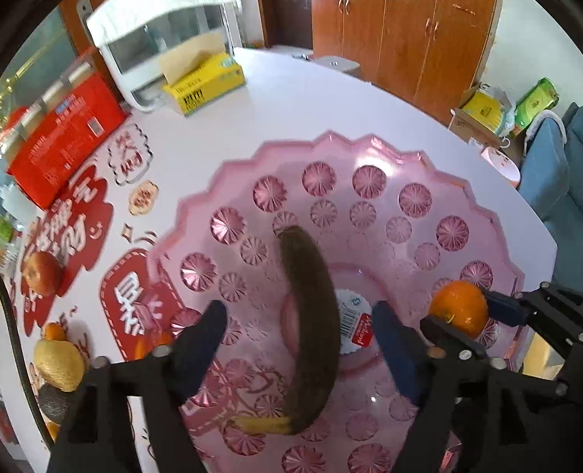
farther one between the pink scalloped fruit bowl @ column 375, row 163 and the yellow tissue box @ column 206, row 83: the yellow tissue box
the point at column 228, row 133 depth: 302 millimeters
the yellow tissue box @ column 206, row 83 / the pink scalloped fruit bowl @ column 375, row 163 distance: 320 millimeters
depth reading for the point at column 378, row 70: 1362 millimeters
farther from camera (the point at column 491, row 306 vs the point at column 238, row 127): the point at column 238, row 127
